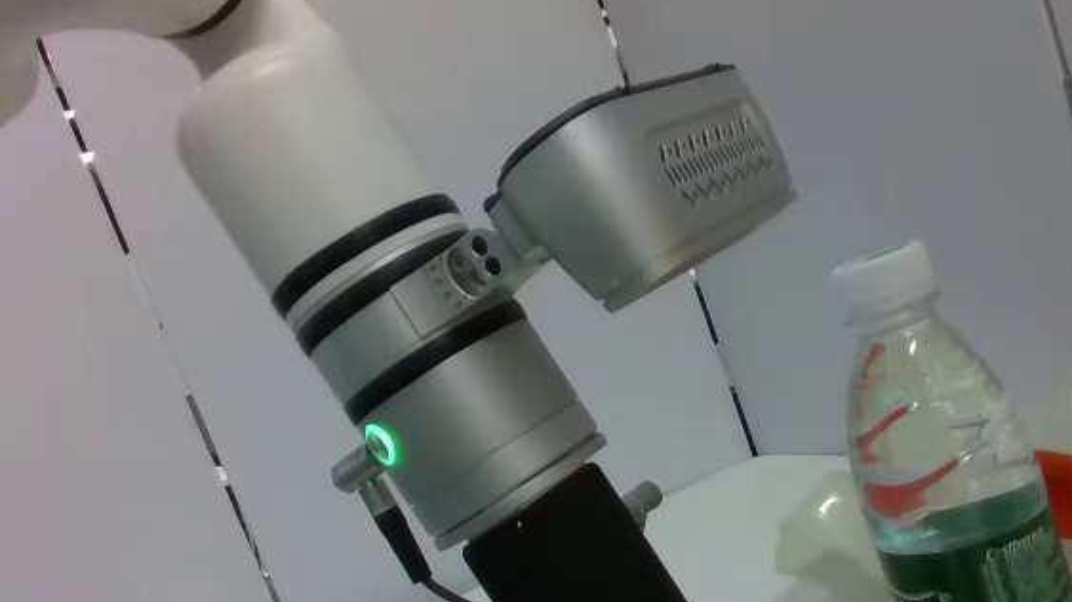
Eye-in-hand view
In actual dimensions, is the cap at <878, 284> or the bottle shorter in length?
the cap
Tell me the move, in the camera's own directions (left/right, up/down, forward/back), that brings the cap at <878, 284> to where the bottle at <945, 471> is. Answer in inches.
right: 0.9 in / down: 2.4 in / forward: 0.1 in
